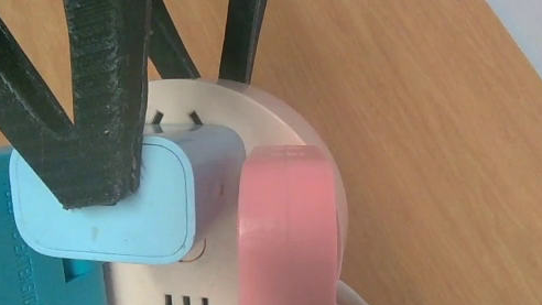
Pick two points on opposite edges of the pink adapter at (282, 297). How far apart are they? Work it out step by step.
True size ≈ 1.7 cm
Endpoints: (239, 297), (335, 297)
Size in the image = 335 - 239 = 96 px
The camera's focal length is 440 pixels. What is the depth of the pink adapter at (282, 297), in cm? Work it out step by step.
Distance from the camera = focal length · true size / size in the image = 440 · 1.7 / 96 = 7.8 cm
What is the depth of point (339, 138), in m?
0.351
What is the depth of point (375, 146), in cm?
36.0
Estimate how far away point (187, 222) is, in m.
0.091
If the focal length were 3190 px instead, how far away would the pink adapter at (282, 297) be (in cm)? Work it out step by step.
Distance from the camera = focal length · true size / size in the image = 3190 · 1.7 / 96 = 56.5 cm
